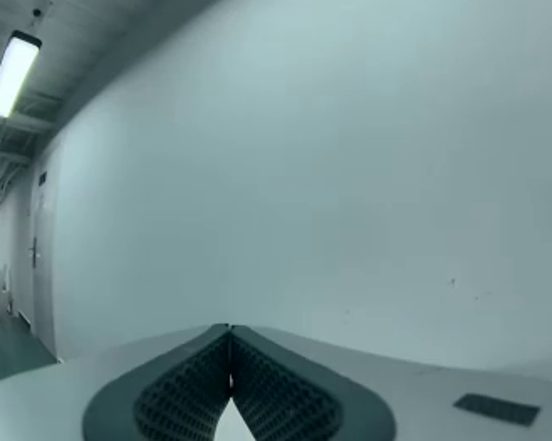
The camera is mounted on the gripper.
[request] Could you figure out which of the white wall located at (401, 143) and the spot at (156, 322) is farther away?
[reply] spot at (156, 322)
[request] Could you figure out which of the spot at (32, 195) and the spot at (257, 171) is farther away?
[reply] spot at (32, 195)
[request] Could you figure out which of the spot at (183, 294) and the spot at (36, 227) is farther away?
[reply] spot at (36, 227)
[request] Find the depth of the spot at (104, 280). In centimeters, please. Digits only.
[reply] 120.9
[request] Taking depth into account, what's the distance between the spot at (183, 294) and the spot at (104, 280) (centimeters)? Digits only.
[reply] 67.7
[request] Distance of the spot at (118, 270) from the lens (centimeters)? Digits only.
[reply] 114.6
